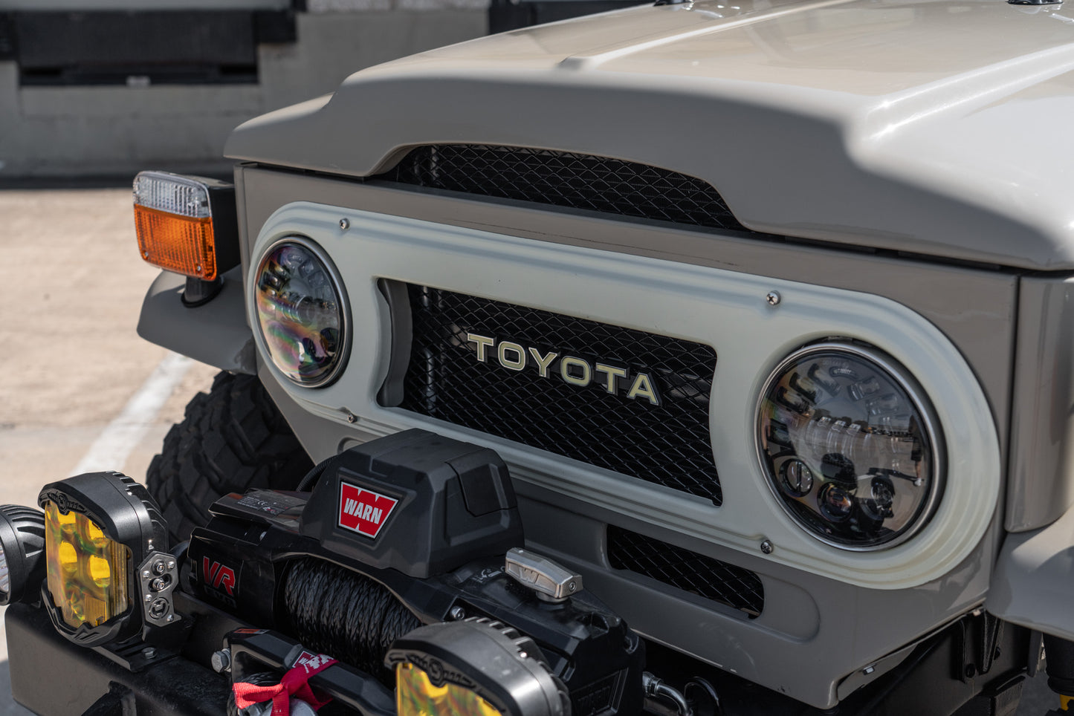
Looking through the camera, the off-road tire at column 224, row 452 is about 206 cm away.
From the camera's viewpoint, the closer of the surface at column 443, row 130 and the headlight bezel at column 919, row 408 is the headlight bezel at column 919, row 408.
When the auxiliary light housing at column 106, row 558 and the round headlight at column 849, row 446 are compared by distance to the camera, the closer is the round headlight.
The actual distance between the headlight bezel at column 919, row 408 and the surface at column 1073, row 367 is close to 12 cm.
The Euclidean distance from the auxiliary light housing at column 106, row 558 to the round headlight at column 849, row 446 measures 75 cm.
